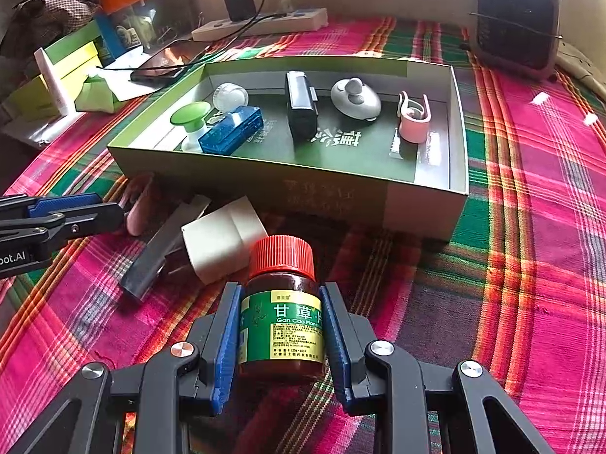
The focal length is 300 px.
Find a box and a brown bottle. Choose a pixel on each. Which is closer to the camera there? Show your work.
Box: at (421, 201), depth ≈ 12.5 cm
Brown bottle: at (282, 318), depth ≈ 9.4 cm
Depths: 9.4 < 12.5
Answer: brown bottle
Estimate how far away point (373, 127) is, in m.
0.208
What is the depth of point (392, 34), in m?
0.360
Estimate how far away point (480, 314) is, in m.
0.109
